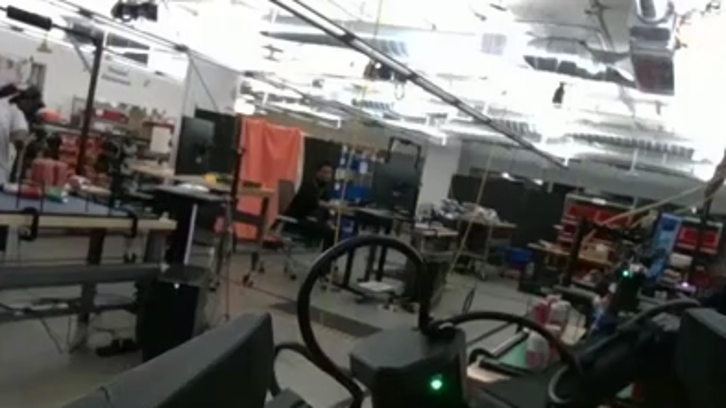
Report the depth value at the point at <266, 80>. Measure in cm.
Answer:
590.9 centimetres or so.
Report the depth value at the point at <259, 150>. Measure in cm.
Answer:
547.3 centimetres or so.
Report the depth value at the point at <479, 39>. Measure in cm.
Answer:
560.7 centimetres or so.
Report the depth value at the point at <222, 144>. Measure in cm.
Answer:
490.2 centimetres or so.
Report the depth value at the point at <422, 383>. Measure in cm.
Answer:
36.8 centimetres or so.
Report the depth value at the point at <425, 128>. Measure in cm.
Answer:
580.0 centimetres or so.
